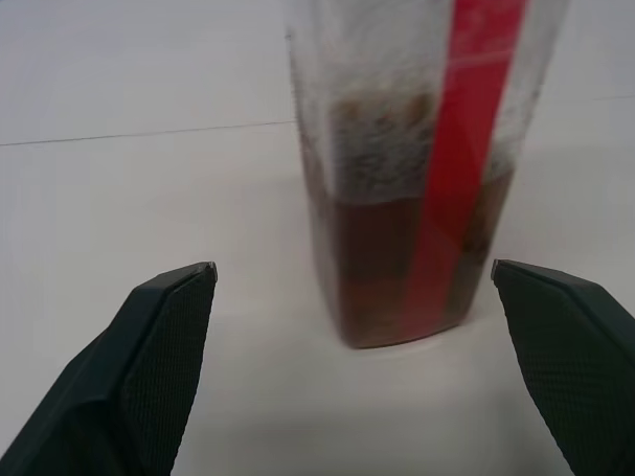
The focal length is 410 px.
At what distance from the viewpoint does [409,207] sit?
91 millimetres

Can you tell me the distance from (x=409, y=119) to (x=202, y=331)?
61 millimetres

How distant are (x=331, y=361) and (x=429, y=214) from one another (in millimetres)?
58

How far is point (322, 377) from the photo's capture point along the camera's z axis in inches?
4.75

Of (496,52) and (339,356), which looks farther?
(339,356)

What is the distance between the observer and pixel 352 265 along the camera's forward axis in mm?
102

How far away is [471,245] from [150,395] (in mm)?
79

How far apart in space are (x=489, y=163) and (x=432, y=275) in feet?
0.11

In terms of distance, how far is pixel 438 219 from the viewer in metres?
0.09

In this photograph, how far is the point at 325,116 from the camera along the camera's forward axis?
8.0 cm

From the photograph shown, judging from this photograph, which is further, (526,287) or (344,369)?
(344,369)

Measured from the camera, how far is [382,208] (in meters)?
0.09

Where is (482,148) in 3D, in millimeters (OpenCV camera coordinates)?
(34, -18, 84)

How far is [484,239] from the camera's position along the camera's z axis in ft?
0.35

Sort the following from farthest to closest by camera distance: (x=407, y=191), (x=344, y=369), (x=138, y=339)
(x=344, y=369) → (x=407, y=191) → (x=138, y=339)

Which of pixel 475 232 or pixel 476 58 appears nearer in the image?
pixel 476 58

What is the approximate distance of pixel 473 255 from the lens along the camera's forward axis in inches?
4.24

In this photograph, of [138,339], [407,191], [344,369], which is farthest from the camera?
[344,369]

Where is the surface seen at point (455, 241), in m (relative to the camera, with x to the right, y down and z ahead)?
(0.034, 0.001, 0.100)

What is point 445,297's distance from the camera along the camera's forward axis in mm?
116

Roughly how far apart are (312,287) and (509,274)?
70mm

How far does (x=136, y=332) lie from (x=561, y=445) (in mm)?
76

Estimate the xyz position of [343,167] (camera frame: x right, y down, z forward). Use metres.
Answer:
(0.005, -0.014, 0.084)
